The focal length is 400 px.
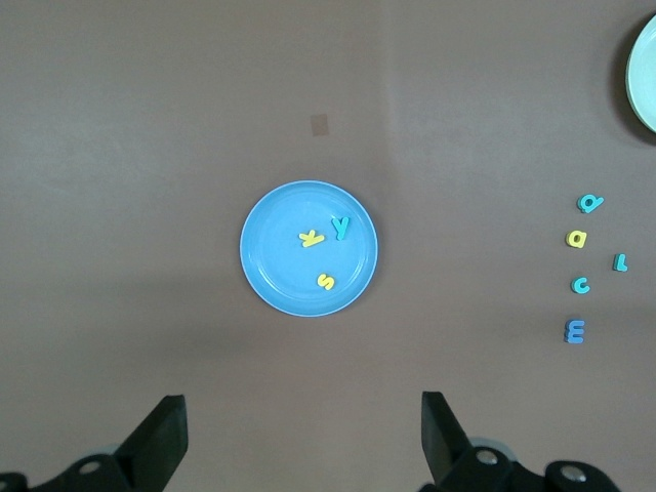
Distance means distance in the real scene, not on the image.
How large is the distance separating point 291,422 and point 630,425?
21.49 inches

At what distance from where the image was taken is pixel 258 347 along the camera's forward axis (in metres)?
0.616

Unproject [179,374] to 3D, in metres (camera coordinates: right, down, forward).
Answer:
(-0.238, 0.195, 0.621)

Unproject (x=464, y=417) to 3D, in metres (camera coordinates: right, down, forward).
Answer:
(0.214, 0.268, 0.632)

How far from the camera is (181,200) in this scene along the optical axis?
586mm

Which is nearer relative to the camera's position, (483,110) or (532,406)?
(483,110)

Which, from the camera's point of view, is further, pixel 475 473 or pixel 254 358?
pixel 254 358

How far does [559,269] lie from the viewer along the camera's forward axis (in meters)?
0.601

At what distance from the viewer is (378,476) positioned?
64.5 cm

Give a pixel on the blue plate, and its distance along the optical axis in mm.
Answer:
(275, 272), 595 mm

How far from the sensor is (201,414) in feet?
2.066

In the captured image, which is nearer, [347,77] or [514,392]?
[347,77]

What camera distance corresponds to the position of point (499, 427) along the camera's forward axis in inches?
24.99

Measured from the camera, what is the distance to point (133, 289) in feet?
1.980

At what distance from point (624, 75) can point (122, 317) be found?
824 millimetres

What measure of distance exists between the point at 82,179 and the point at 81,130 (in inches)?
2.79

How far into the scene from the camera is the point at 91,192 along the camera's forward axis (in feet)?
1.917

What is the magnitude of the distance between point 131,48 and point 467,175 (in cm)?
51.6
